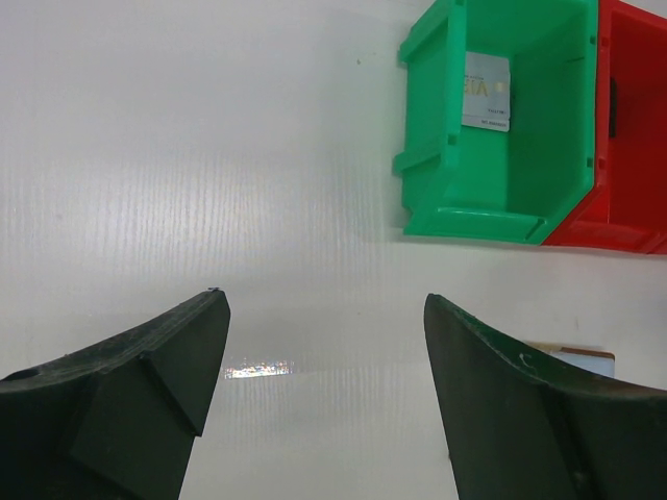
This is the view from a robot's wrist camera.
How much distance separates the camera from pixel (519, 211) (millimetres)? approximately 339 mm
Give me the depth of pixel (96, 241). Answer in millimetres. approximately 258 mm
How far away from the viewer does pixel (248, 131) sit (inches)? approximately 11.3 in
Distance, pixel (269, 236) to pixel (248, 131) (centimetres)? approximately 7.6 cm
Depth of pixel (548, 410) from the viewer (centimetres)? approximately 6.0 cm
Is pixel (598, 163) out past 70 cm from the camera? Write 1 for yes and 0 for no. 0
